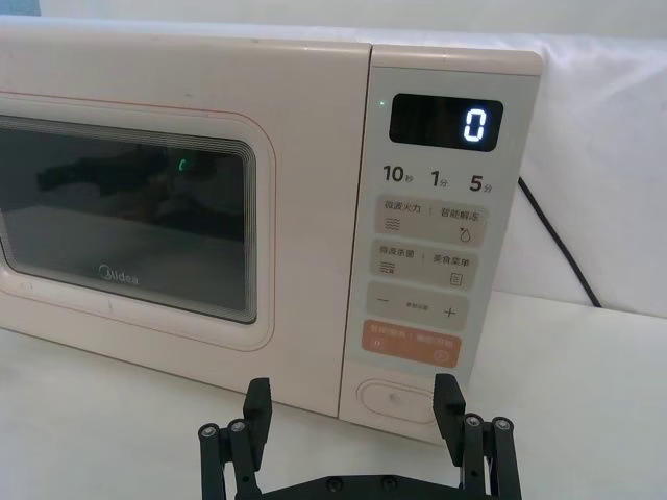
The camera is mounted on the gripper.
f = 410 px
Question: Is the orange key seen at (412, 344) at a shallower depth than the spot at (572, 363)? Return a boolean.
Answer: true

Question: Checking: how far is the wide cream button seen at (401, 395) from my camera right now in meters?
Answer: about 0.271 m

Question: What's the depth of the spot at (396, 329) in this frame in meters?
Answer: about 0.254 m

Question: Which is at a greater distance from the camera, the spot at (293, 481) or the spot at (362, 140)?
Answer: the spot at (293, 481)

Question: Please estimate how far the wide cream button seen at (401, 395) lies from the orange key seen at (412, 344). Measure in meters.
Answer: about 0.041 m

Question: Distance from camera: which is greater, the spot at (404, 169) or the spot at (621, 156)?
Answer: the spot at (621, 156)

